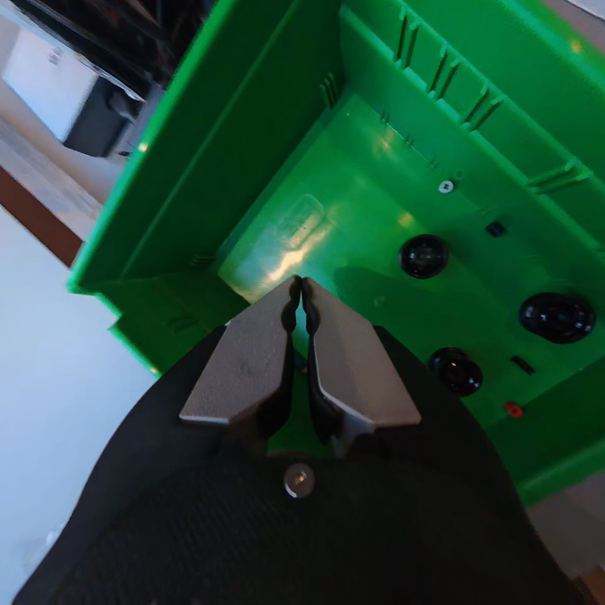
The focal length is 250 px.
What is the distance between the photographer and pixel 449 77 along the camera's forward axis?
112mm

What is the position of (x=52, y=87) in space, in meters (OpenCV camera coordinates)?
(-0.191, -0.164, 0.194)

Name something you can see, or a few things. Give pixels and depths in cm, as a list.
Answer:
- green bin [229,131]: 13.9 cm

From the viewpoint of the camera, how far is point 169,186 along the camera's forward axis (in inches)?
5.44

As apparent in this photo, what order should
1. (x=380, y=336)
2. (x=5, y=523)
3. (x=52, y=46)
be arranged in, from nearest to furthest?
1. (x=380, y=336)
2. (x=52, y=46)
3. (x=5, y=523)

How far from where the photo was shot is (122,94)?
19.6cm

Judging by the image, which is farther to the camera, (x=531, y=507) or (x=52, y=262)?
(x=531, y=507)

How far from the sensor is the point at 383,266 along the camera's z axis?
0.197 metres

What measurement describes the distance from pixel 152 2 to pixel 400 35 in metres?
0.145

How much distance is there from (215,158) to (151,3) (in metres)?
0.096

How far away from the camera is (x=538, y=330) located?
16.6 cm

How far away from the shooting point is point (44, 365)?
0.226m

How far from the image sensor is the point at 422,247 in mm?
178

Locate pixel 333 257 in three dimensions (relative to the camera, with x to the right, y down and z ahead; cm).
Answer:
(2.5, -3.6, 20.5)

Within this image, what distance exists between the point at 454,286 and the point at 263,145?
0.167 meters

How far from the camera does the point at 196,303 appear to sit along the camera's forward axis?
0.640 feet

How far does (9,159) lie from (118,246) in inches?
7.77

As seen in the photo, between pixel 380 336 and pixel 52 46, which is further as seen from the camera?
pixel 52 46
